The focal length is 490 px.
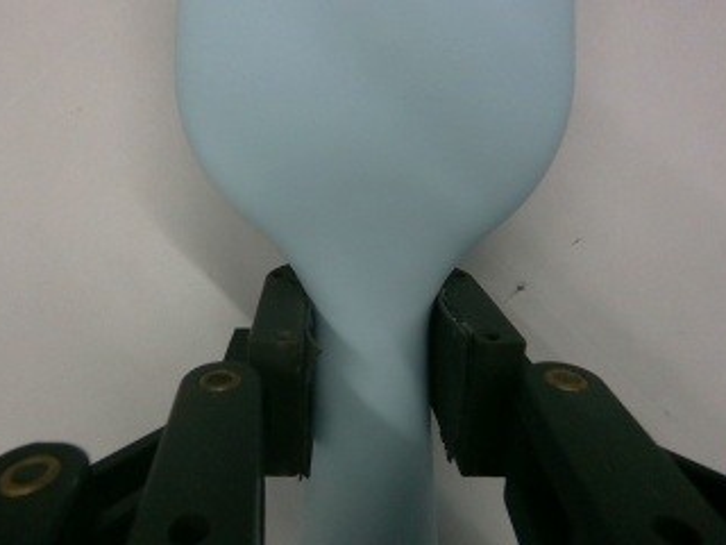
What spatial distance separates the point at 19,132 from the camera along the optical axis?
114mm

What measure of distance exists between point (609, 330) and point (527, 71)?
70 mm

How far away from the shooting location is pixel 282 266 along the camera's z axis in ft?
0.351

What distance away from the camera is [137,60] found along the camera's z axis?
0.119 m

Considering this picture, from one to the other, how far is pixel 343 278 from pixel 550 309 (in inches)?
2.42

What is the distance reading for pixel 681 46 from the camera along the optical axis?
0.128 metres

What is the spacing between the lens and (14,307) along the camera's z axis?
0.357 feet

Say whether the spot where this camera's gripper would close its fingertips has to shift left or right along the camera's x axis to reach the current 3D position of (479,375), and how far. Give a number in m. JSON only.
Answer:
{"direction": "right", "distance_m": 0.017}

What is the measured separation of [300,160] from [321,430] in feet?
0.141

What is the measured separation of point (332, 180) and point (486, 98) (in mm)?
25

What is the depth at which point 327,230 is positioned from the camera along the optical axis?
7.5cm

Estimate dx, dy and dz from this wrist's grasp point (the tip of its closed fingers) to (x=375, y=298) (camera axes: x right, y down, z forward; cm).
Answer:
(0.2, -0.2, -3.5)

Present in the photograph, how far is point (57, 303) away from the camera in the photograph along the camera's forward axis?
0.360ft

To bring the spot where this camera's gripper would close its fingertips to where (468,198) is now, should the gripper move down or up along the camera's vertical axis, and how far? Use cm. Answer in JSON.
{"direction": "up", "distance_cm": 1.7}

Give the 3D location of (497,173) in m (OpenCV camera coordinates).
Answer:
(0.020, -0.015, 0.074)

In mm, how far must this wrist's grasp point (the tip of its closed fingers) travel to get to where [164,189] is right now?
54

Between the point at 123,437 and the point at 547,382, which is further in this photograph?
the point at 123,437

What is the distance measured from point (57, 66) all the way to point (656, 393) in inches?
6.41

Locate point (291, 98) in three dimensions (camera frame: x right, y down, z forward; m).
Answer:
(-0.010, -0.025, 0.070)

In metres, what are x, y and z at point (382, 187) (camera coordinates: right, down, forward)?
(0.003, -0.013, 0.073)

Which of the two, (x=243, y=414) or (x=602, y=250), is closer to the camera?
(x=243, y=414)

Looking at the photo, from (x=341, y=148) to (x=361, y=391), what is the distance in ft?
0.124

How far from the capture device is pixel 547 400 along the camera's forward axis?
64mm

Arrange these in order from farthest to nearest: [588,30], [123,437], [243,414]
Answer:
1. [588,30]
2. [123,437]
3. [243,414]

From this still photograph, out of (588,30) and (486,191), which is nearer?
(486,191)

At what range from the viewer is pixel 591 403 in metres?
0.064

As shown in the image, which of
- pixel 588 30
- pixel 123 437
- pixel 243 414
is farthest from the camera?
pixel 588 30
